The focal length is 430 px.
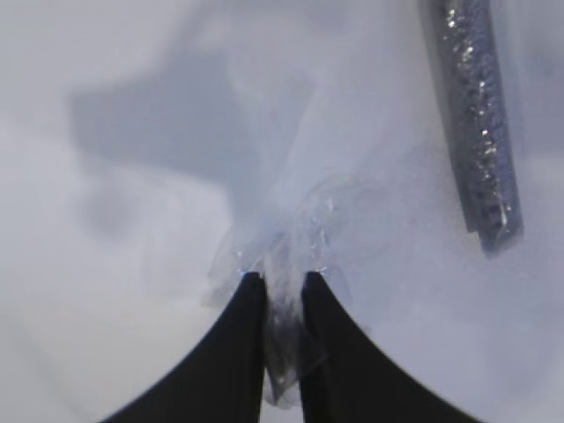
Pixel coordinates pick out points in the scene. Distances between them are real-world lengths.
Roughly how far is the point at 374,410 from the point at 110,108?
10.9 cm

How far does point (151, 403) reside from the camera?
0.06 m

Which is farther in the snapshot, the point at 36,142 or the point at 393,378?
the point at 36,142

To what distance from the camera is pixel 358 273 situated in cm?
15.8

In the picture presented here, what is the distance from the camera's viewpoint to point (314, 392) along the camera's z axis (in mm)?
90

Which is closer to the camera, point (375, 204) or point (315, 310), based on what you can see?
point (315, 310)

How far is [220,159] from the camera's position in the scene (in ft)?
0.45

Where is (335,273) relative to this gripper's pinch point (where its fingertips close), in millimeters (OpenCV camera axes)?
(20, 3, 34)

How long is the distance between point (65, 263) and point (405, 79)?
128 millimetres

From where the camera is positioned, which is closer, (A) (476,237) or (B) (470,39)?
(B) (470,39)

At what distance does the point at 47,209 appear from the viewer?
14.2 centimetres

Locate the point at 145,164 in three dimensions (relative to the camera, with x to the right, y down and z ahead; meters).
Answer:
(-0.044, -0.010, 0.137)

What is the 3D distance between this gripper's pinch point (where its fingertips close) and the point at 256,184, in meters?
0.04

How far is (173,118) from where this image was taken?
13.1cm

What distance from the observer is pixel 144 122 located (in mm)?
132

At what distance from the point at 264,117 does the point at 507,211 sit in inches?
3.22

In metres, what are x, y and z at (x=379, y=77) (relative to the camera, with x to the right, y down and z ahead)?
(0.028, -0.035, 0.129)

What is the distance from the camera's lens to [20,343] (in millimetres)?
164

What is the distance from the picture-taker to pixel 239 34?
122mm

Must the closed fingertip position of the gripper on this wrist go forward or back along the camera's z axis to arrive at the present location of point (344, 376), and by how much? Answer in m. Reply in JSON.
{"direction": "back", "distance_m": 0.050}

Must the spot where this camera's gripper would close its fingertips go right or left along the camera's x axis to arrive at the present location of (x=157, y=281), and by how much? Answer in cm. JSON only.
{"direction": "left", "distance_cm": 4.4}

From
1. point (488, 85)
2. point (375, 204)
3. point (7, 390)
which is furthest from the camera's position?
point (7, 390)

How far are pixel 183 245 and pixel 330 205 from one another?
0.173 ft

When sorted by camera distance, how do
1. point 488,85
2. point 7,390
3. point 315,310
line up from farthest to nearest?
point 7,390, point 488,85, point 315,310

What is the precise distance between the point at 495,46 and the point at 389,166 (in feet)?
0.15

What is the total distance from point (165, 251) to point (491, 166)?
0.11m

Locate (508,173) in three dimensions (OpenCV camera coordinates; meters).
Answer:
(0.068, -0.007, 0.132)
